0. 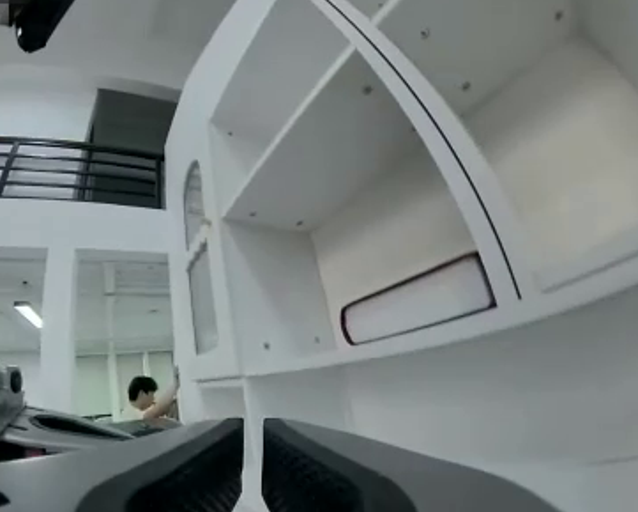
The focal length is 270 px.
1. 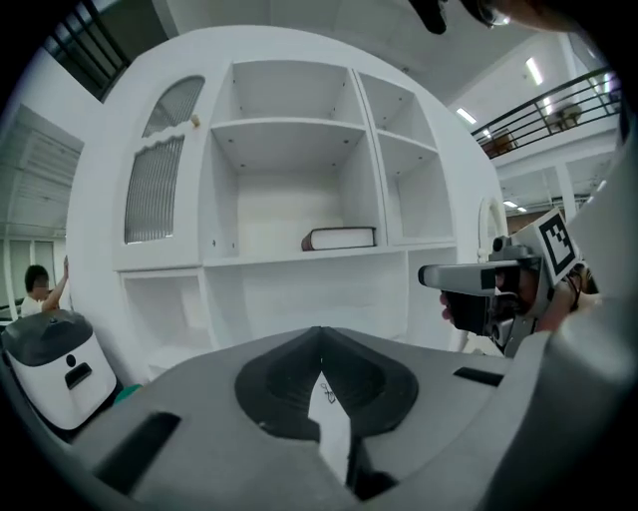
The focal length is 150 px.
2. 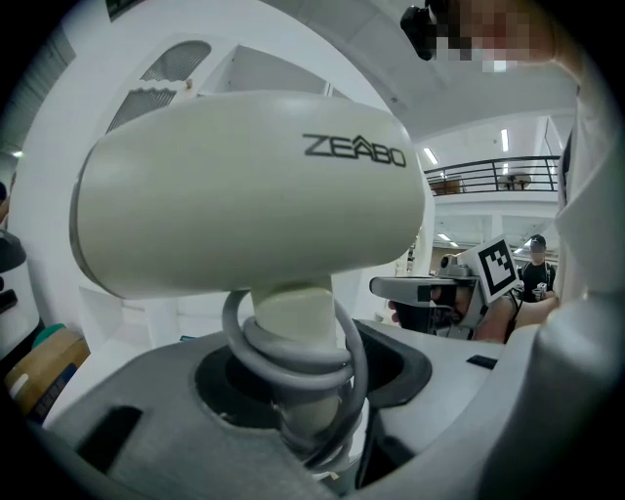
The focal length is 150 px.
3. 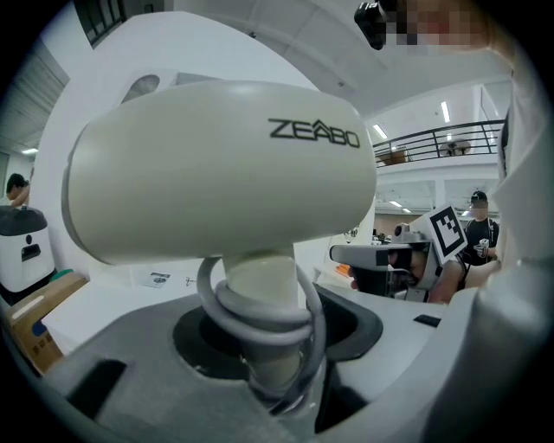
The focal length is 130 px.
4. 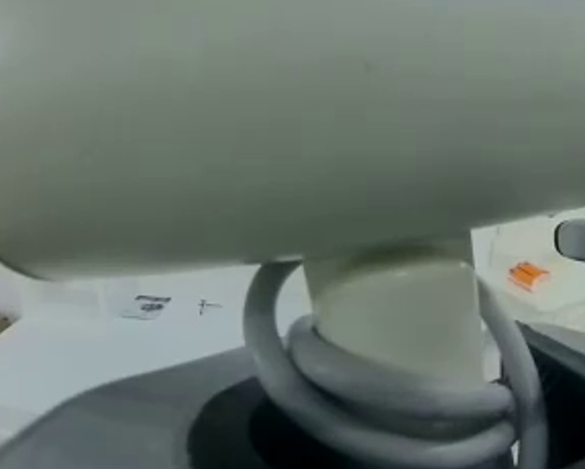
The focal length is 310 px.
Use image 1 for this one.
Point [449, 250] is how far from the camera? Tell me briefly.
It's 0.42 metres away.

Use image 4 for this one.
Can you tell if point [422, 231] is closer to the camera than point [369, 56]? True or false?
False.

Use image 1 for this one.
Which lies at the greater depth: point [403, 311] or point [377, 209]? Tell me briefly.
It's point [403, 311].

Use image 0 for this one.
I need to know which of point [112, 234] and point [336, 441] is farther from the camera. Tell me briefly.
Looks like point [112, 234].

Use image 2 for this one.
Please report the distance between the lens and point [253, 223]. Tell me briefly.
Approximately 0.04 metres.

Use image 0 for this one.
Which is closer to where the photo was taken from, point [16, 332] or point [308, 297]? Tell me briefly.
Pretty sure it's point [308, 297].

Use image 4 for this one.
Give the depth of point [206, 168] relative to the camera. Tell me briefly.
Point [206, 168] sits about 0.05 metres away.

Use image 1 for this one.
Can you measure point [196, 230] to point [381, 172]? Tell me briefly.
I'd say 0.44 metres.

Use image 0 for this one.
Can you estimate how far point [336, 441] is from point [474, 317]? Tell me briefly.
0.16 metres or so.

